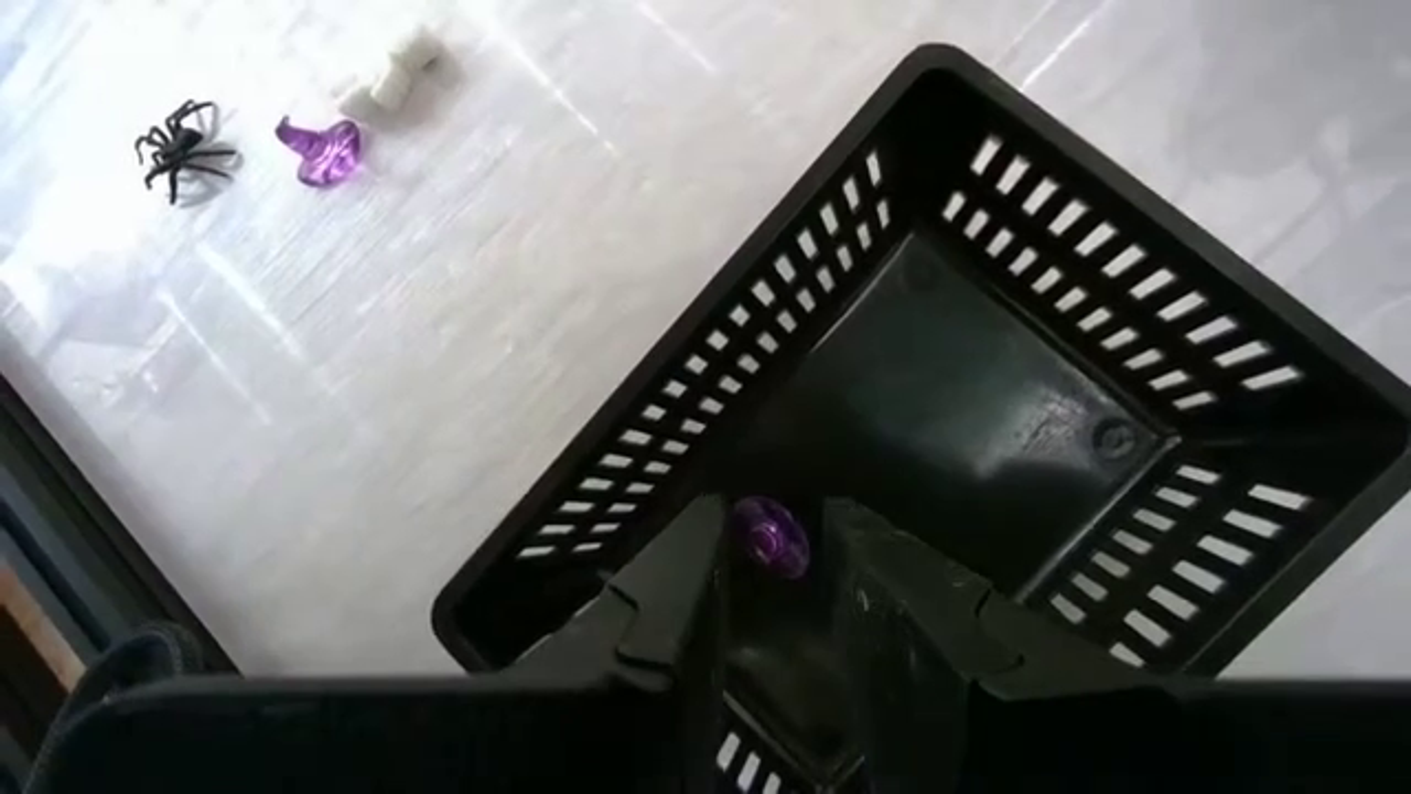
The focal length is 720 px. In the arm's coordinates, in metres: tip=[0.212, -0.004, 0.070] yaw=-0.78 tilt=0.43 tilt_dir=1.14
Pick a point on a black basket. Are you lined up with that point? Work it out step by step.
Black basket: pixel (971, 420)
Where the gripper would land: (799, 494)
Error right in the picture ≈ 0.043 m
Error up in the picture ≈ 0.019 m
Picture right, in the arm's axes = (cos(yaw), sin(yaw)) = (cos(-0.78), sin(-0.78)) = (0.711, -0.703)
Picture up, in the arm's axes = (-sin(yaw), cos(yaw)) = (0.703, 0.711)
Move = error right * picture right + error up * picture up = 0.043 * (0.711, -0.703) + 0.019 * (0.703, 0.711) = (0.044, -0.017) m
Goal = tip + move = (0.212, -0.004) + (0.044, -0.017) = (0.256, -0.021) m
Length of the move = sqrt(0.044^2 + (-0.017)^2) = 0.047 m
Lined up (within 0.02 m)? 0.047 >= 0.02, so no
